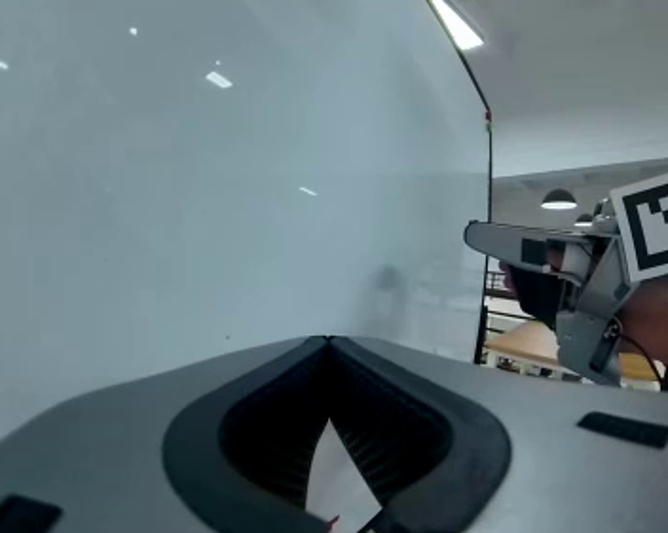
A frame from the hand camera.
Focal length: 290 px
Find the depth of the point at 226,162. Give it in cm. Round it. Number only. 15
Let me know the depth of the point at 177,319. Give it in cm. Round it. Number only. 15
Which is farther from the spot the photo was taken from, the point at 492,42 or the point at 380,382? point at 492,42
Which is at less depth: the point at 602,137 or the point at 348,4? point at 348,4
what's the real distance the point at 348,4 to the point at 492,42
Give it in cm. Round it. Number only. 276
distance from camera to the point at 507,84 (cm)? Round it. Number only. 227
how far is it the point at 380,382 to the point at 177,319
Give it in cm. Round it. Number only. 12
